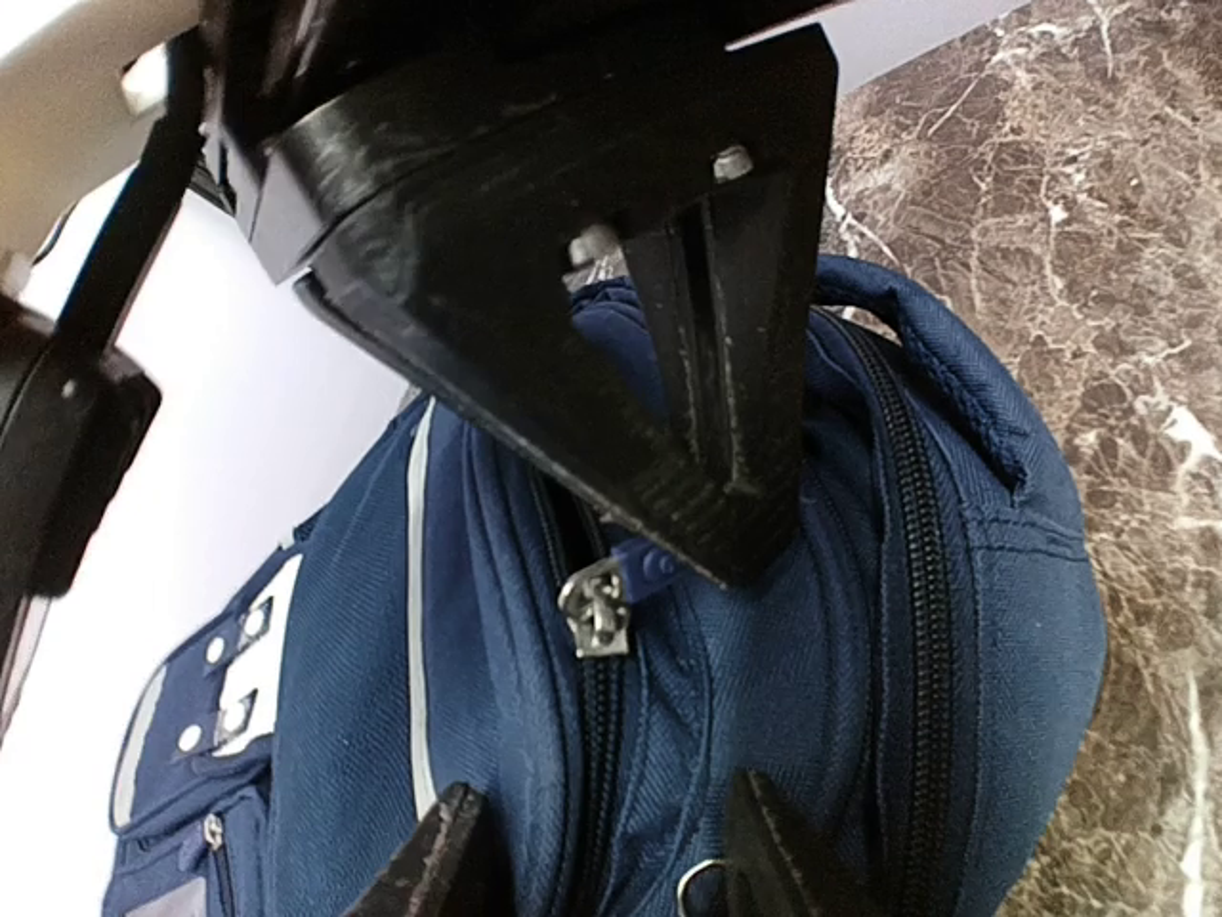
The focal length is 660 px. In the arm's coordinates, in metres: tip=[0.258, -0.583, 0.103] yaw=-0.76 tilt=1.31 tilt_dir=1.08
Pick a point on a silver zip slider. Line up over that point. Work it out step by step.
Silver zip slider: at (592, 618)
Where the gripper would land: (610, 808)
Error right in the image ~ 0.010 m (measured parallel to the ground, though from here the point appears left of the landing spot)
Error up in the image ~ 0.026 m
Image right, in the arm's axes = (cos(yaw), sin(yaw)) = (cos(-0.76), sin(-0.76)) = (0.725, -0.689)
Image up, in the arm's axes = (-sin(yaw), cos(yaw)) = (0.689, 0.725)
Move = error right * image right + error up * image up = 0.010 * (0.725, -0.689) + 0.026 * (0.689, 0.725) = (0.025, 0.012) m
New position = tip + move = (0.258, -0.583) + (0.025, 0.012) = (0.283, -0.571) m
Length of the move = sqrt(0.025**2 + 0.012**2) = 0.028 m
Lined up to begin with (within 0.02 m)? 0.028 >= 0.02, so no
